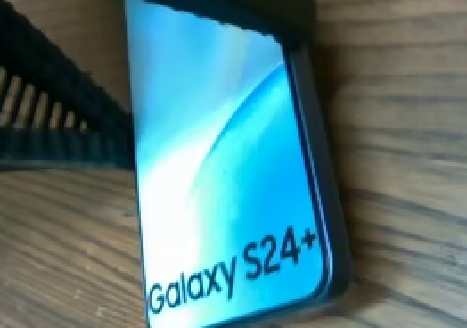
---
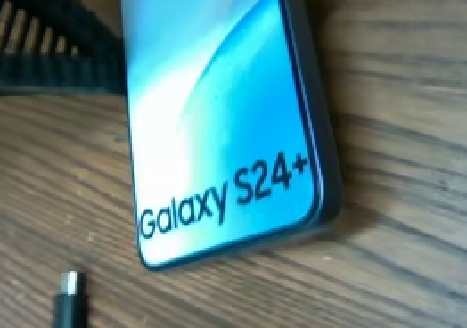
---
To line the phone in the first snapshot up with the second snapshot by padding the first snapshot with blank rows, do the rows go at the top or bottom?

Bottom.

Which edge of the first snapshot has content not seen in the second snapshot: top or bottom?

Top.

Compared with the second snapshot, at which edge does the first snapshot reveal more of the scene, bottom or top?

Top.

